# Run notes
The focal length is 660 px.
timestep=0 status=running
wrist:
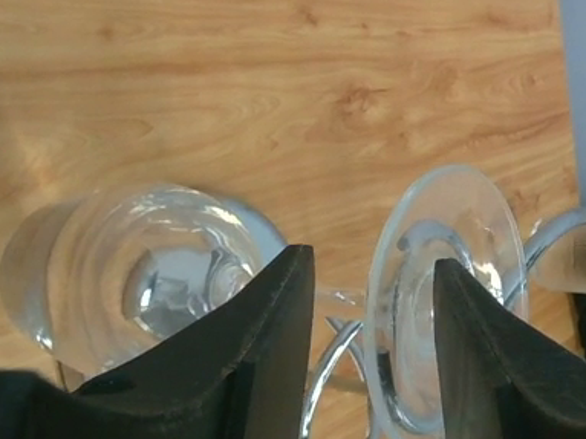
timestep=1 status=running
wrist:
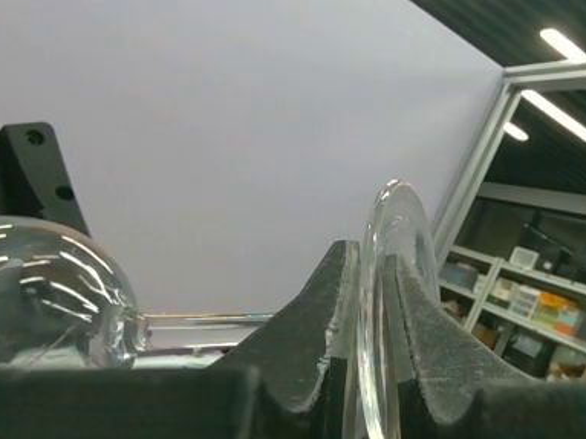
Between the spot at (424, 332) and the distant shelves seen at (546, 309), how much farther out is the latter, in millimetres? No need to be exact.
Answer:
4456
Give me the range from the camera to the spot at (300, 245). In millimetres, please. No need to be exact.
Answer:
902
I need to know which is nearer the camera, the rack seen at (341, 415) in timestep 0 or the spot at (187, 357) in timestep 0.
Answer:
spot at (187, 357) in timestep 0
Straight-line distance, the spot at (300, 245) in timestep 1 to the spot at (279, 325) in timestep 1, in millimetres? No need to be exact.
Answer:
805
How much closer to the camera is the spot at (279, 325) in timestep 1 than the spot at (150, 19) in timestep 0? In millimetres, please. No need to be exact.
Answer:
265
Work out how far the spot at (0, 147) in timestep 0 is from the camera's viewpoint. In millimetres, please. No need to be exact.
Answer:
315
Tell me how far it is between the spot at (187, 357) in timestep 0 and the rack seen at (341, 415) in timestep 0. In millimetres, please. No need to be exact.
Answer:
403
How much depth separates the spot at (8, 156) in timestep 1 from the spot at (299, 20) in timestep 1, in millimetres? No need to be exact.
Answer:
548
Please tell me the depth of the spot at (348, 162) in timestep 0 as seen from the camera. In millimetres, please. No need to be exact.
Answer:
470
